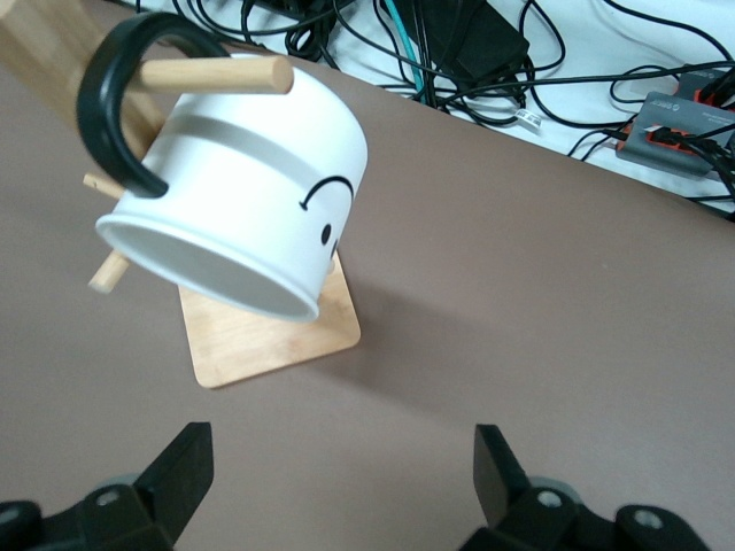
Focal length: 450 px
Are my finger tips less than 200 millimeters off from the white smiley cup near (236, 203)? yes
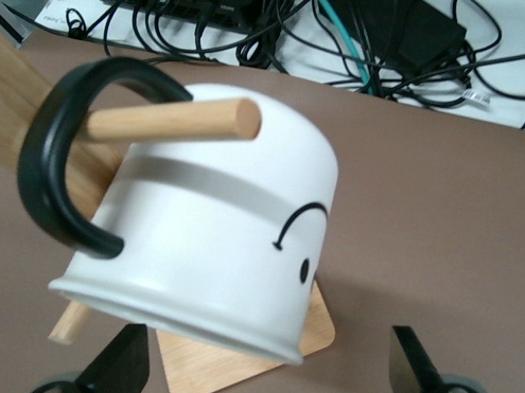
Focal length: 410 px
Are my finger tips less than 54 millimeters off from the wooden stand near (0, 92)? no
